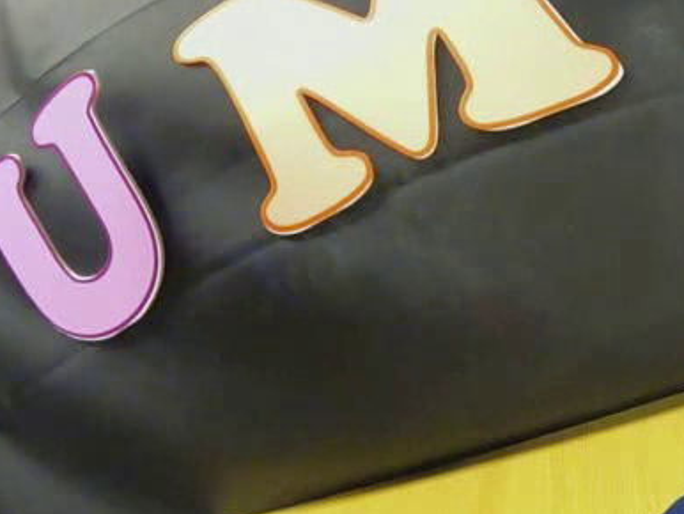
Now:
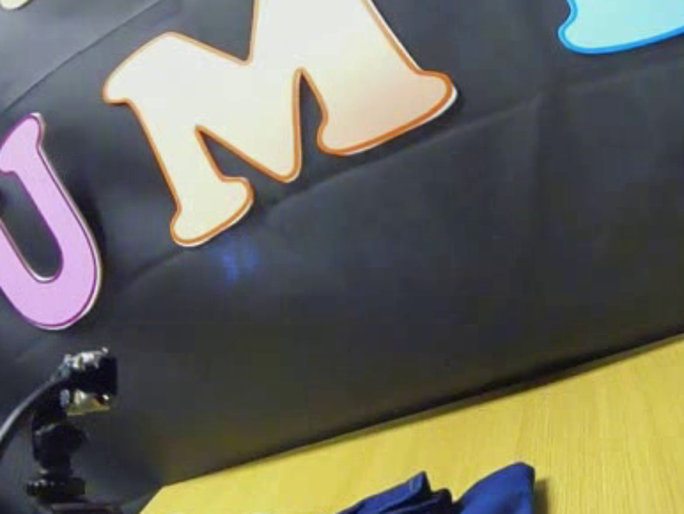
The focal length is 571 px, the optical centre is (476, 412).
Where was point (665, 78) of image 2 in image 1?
out of view
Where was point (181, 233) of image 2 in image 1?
[276, 218]
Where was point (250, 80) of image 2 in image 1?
[372, 38]
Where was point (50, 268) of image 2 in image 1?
[94, 264]
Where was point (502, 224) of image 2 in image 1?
[672, 218]
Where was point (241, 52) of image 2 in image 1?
[359, 7]
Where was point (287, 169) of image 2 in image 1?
[420, 143]
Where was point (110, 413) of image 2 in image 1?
[158, 439]
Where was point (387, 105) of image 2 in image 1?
[544, 77]
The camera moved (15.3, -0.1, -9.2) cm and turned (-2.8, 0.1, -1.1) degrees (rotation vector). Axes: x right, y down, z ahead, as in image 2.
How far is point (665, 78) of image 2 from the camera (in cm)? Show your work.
Same point in image 1: out of view, so can't triangulate
Estimated depth ≈ 45.2 cm
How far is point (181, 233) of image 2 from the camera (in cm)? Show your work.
Same point in image 1: (276, 218)
Lens distortion: too large to triangulate
Estimated depth ≈ 57.2 cm
